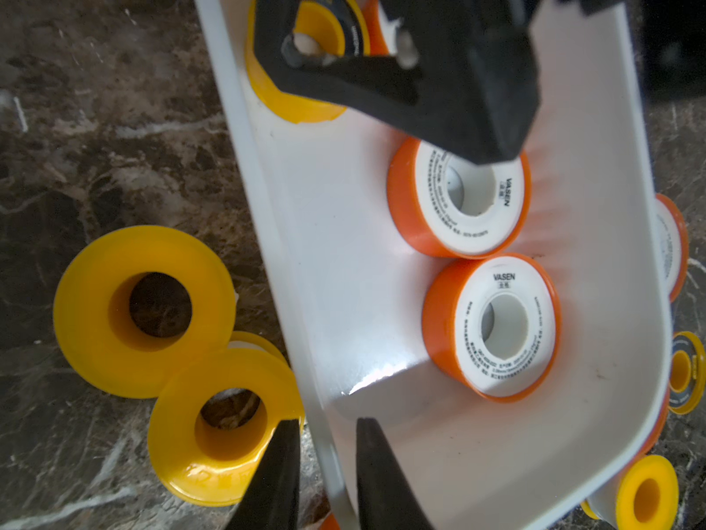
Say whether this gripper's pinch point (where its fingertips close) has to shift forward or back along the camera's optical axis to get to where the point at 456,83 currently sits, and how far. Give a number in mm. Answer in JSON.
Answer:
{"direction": "back", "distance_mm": 44}

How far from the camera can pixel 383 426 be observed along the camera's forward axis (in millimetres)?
158

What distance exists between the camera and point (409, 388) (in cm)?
16.6

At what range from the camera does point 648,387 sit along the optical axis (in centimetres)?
14.4

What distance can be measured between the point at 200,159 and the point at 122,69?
0.147 ft

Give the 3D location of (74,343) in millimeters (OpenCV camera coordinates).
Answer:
(-94, 25, 92)

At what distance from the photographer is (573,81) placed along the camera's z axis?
0.479 ft

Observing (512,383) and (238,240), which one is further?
(512,383)

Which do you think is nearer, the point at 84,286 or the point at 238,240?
the point at 84,286

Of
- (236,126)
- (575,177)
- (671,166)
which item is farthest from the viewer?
(671,166)

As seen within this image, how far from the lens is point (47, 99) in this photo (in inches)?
4.21

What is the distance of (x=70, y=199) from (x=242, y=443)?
0.385 ft

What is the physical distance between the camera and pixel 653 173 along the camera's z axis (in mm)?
255

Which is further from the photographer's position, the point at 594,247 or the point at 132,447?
the point at 594,247

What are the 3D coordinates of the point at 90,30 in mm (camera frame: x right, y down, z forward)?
(-108, -90, 112)

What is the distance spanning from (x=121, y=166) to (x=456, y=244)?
0.153 meters

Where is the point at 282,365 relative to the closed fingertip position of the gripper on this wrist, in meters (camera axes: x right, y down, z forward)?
(-0.020, -0.013, 0.022)

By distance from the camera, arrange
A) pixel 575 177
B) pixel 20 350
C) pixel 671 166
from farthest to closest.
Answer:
pixel 671 166 → pixel 575 177 → pixel 20 350

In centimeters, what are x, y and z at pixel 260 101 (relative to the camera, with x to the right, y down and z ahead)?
(-4.4, -7.1, 13.6)

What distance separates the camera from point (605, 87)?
0.452 feet

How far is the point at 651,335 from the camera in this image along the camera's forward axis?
0.146 m

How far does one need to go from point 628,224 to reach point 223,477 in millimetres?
198

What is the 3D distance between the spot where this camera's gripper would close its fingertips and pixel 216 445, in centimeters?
5.6

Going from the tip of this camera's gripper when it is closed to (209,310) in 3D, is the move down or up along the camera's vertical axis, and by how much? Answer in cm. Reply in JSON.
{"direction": "up", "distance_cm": 3.4}

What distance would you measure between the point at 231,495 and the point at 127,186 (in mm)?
125

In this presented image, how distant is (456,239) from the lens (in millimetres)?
148

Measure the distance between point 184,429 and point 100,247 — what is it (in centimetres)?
6.7
